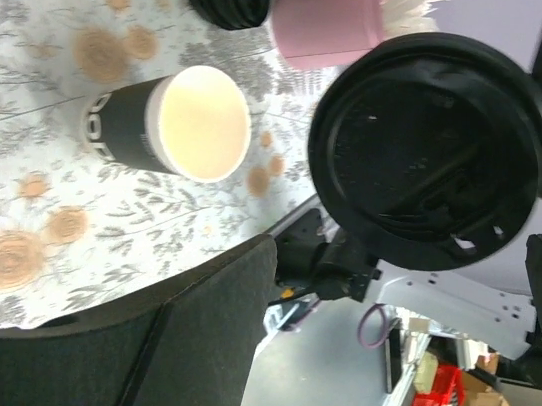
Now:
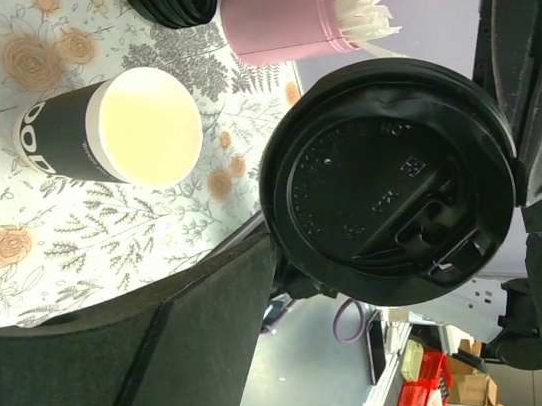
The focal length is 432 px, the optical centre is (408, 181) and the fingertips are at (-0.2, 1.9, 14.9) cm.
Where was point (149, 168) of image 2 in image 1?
[198, 160]
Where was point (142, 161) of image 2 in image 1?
[192, 153]
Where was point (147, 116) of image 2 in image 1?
[201, 111]
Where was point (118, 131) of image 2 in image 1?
[174, 124]
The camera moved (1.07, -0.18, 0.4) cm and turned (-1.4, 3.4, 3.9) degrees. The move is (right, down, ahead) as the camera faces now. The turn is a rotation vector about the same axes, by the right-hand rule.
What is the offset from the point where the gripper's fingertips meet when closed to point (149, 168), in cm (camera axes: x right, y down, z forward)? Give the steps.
Same point in image 1: (198, 160)
Lens distortion: small, but there's too little parallax to triangulate reliably
Estimated depth ≈ 31.6 cm
Right of the camera ≈ -19.1 cm
Down from the camera ≈ -1.0 cm
Offset = (right, down, depth) − fingertips = (-19.1, -1.0, 31.6) − (-0.2, 1.9, 14.9) = (-18.9, -2.9, 16.7) cm
Would the fingertips close on that exact spot? no
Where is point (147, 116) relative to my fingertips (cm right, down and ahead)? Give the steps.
Same point in image 1: (201, 111)
Lens distortion: small, but there's too little parallax to triangulate reliably
Estimated depth ≈ 32.1 cm
Right of the camera ≈ -19.6 cm
Down from the camera ≈ -4.9 cm
Offset = (right, down, depth) − fingertips = (-19.6, -4.9, 32.1) − (-0.2, 1.9, 14.9) = (-19.4, -6.8, 17.2) cm
Would the fingertips close on that exact spot? no
